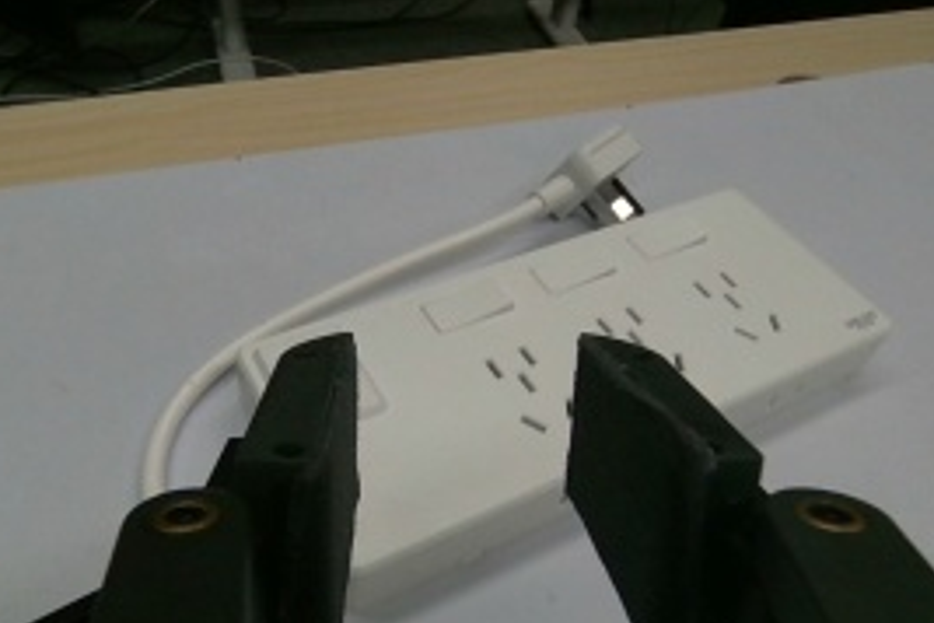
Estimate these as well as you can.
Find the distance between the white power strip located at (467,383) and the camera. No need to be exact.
Approx. 24 cm.
